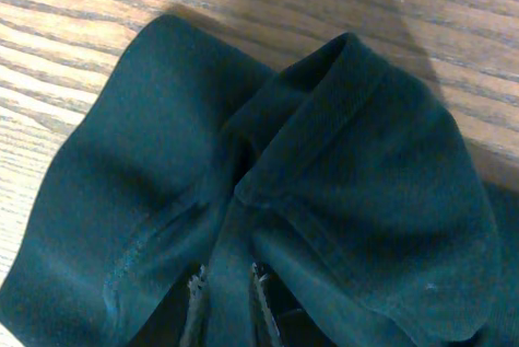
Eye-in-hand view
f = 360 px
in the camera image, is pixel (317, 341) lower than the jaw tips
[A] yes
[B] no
[A]
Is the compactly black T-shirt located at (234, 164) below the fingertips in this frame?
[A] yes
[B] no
[B]
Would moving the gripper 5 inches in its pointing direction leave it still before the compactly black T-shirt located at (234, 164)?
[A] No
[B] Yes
[A]
